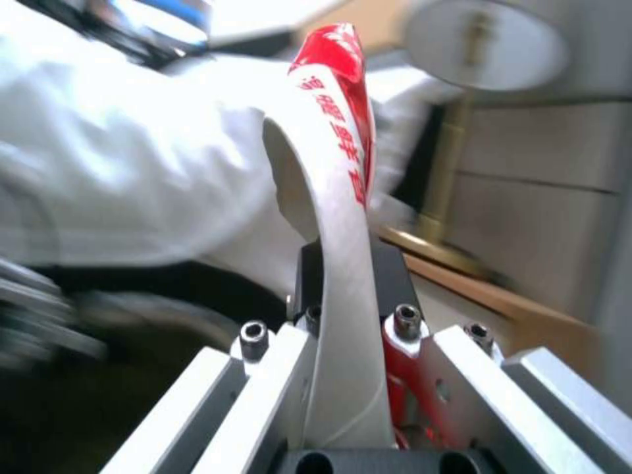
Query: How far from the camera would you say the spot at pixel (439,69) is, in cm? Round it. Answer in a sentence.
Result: The distance between the lens and the spot at pixel (439,69) is 73 cm.
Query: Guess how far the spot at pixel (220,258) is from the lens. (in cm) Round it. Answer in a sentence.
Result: The spot at pixel (220,258) is at a depth of 55 cm.
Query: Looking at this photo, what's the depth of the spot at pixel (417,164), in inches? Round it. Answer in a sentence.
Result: The camera is separated from the spot at pixel (417,164) by 32 in.
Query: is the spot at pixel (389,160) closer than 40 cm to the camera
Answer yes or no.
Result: no
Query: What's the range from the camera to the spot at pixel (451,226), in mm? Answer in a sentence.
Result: The estimated depth of the spot at pixel (451,226) from the camera is 798 mm.
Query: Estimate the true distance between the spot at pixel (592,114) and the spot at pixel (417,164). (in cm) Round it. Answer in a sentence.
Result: A straight line from the spot at pixel (592,114) to the spot at pixel (417,164) would be 34 cm long.
